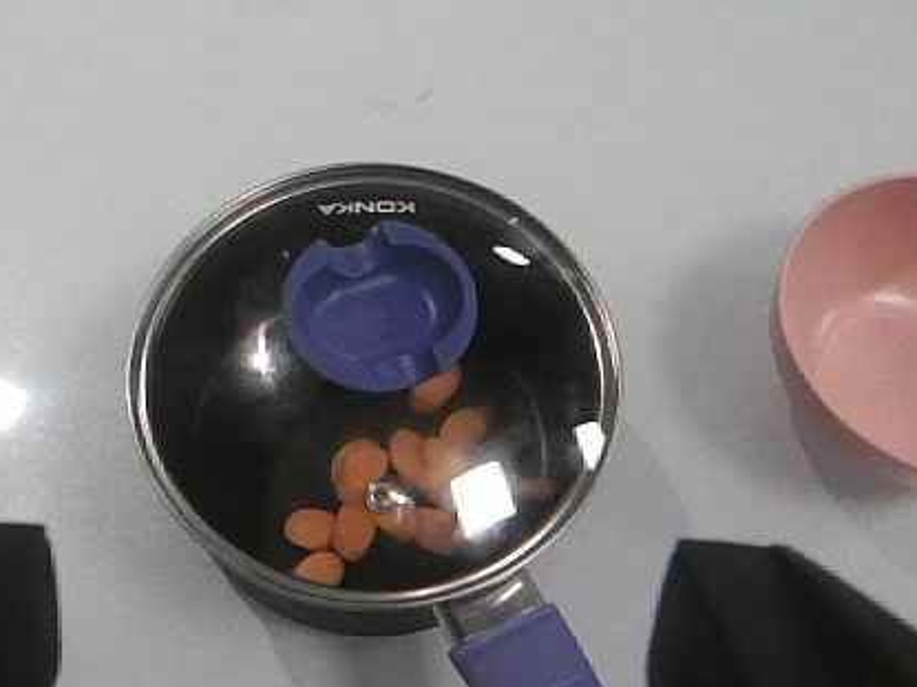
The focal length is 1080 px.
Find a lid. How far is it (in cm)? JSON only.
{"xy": [376, 374], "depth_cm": 32.8}
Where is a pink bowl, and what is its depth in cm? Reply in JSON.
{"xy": [915, 279], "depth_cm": 47.8}
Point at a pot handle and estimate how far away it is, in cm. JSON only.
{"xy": [529, 672], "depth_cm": 34.1}
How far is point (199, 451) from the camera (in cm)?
36.9
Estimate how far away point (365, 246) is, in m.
0.349
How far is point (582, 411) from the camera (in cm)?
37.1
